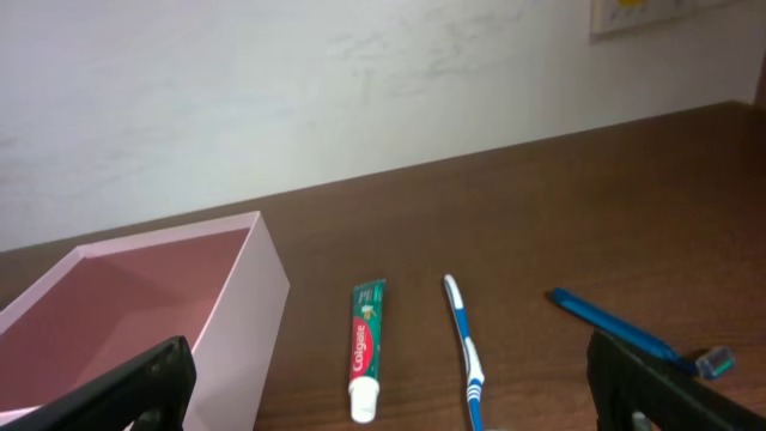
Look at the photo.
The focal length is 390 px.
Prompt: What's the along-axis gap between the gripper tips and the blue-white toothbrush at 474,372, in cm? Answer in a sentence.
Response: Only counting the approach direction, the blue-white toothbrush at 474,372 is forward of the fingertip plane by 12.3 cm.

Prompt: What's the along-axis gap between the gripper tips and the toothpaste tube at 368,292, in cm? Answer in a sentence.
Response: Only counting the approach direction, the toothpaste tube at 368,292 is forward of the fingertip plane by 22.4 cm.

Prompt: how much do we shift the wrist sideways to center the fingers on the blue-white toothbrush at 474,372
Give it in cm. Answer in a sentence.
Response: The arm's lateral step to align the jaws with the blue-white toothbrush at 474,372 is 6.4 cm to the right.

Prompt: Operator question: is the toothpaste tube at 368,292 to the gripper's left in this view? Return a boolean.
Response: true

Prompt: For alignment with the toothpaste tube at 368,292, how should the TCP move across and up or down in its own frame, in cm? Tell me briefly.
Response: Go 1.2 cm to the left and 14.3 cm down.

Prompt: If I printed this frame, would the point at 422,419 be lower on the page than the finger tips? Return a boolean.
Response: True.

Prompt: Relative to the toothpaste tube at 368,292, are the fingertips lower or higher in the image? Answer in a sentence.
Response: The fingertips are lower in the image.

